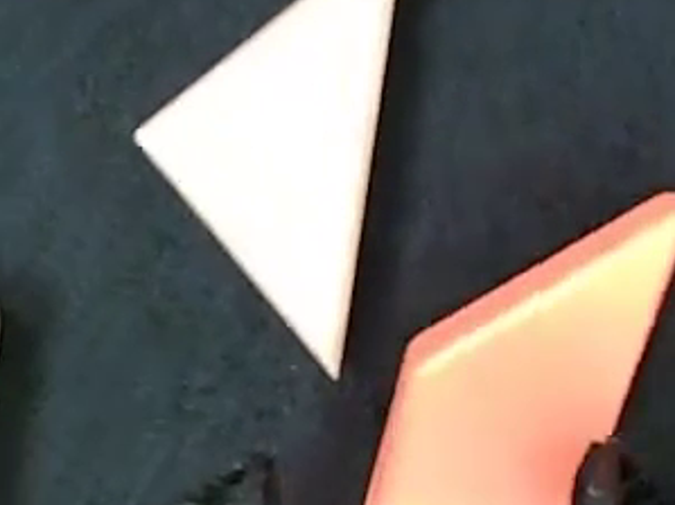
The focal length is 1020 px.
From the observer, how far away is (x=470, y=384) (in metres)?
0.12

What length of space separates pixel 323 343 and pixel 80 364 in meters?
0.03

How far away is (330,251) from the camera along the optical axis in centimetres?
11.6

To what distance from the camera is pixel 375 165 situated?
4.80 inches

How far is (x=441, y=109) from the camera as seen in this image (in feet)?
0.39

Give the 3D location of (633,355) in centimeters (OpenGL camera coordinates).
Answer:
(3.5, -1.2, -12.0)

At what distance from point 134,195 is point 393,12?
0.120 feet

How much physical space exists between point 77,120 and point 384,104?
35 millimetres

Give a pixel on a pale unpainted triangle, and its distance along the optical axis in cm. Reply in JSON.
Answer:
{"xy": [281, 136], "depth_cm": 11.3}

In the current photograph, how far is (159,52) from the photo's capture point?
11.8 centimetres

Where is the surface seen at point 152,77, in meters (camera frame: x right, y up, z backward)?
(-0.021, 0.020, -0.119)

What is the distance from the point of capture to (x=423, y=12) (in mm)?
117

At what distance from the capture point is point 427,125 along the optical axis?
0.12 metres

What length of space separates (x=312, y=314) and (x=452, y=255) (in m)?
0.02

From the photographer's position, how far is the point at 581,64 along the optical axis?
0.12 meters
